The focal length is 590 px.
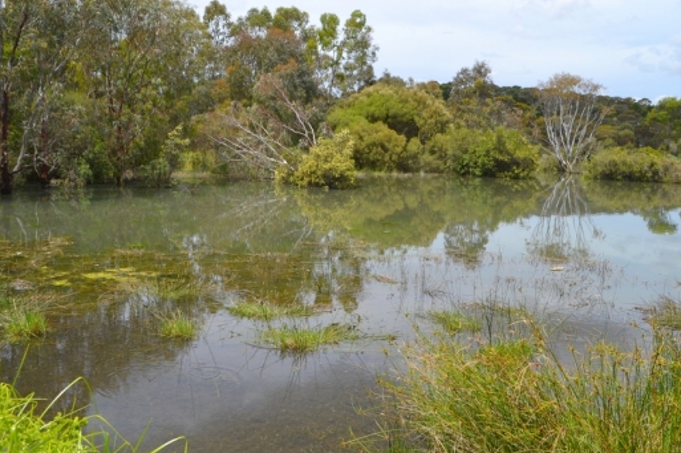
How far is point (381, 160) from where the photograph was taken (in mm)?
32978

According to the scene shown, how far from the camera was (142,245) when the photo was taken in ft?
35.3

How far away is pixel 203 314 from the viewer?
21.8 feet

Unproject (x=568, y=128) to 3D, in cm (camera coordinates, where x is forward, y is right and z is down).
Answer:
(3947, 1519, -656)

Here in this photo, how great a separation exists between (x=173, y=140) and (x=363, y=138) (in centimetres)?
1259

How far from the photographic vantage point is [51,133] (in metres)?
19.9

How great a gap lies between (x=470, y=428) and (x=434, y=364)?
383 millimetres

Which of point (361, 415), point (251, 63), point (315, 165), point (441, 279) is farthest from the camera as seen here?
point (251, 63)

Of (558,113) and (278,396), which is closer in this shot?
(278,396)

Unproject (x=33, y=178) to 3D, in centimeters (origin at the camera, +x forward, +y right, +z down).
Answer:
(2244, -1200, -187)

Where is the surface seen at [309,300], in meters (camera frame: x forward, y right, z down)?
(7.33, -0.38, 0.93)

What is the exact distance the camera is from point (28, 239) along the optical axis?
35.6 ft

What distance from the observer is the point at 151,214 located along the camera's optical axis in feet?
50.1

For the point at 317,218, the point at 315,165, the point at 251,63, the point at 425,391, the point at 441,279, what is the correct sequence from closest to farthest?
the point at 425,391 < the point at 441,279 < the point at 317,218 < the point at 315,165 < the point at 251,63

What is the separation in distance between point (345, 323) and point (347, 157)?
1797 centimetres

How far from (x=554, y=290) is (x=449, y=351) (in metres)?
5.20

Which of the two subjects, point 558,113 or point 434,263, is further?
point 558,113

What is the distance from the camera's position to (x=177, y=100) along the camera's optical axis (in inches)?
952

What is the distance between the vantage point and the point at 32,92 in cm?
1916

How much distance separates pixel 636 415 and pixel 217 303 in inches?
207

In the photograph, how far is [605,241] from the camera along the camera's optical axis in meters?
12.7

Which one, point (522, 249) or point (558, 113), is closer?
point (522, 249)

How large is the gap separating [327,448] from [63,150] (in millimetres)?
19345
